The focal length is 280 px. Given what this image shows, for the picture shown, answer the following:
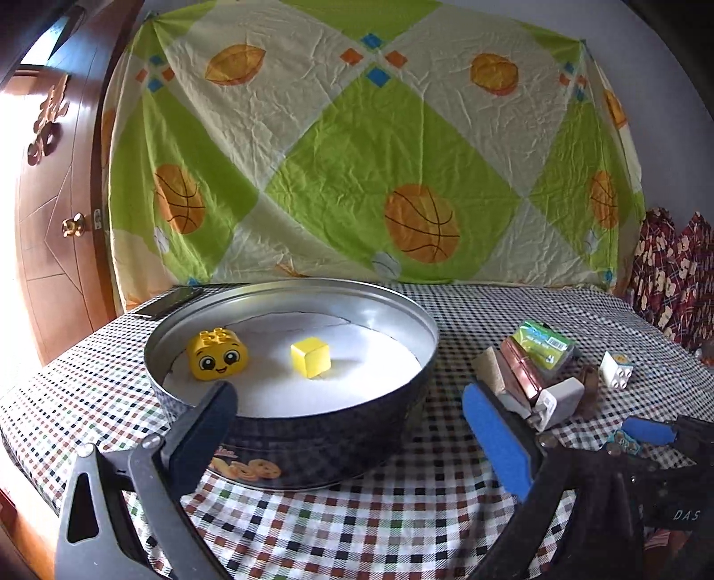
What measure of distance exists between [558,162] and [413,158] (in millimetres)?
374

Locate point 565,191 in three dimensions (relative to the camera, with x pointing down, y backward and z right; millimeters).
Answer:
(-270, -454, 514)

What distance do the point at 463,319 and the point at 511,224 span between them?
0.274m

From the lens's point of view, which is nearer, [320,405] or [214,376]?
[320,405]

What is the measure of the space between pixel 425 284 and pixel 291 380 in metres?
0.402

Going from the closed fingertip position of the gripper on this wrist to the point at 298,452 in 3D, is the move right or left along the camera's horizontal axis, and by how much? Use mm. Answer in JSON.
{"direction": "left", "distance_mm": 27}

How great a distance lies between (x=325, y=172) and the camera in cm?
46.9

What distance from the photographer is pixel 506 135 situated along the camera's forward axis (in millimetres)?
424

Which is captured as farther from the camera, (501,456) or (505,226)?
(505,226)

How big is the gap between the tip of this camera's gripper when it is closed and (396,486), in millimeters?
90

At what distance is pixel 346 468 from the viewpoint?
147 mm

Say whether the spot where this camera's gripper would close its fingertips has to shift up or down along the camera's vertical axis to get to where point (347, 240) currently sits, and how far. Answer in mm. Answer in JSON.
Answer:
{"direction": "up", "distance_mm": 163}

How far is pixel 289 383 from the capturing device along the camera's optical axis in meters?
0.248

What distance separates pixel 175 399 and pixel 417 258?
496mm

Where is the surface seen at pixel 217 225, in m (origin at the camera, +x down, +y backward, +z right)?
(-0.167, -0.511, -0.278)

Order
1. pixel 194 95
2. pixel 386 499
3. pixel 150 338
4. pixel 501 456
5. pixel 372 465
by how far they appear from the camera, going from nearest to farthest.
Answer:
pixel 501 456
pixel 386 499
pixel 372 465
pixel 150 338
pixel 194 95

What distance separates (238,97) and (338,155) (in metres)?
0.254

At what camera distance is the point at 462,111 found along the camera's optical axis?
1.356 feet

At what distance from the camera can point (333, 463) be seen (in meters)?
0.141

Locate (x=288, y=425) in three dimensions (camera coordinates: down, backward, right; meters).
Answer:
(0.059, -0.122, -0.030)

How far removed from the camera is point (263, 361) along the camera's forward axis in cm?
28.4

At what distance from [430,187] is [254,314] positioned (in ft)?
1.286

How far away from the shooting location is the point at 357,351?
304 mm

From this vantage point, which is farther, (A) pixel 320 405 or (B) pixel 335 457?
(A) pixel 320 405

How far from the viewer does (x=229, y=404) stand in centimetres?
9.6

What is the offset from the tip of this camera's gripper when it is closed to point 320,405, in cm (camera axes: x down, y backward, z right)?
(5.0, -9.1, -2.4)

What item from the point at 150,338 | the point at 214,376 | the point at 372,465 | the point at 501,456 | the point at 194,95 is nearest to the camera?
the point at 501,456
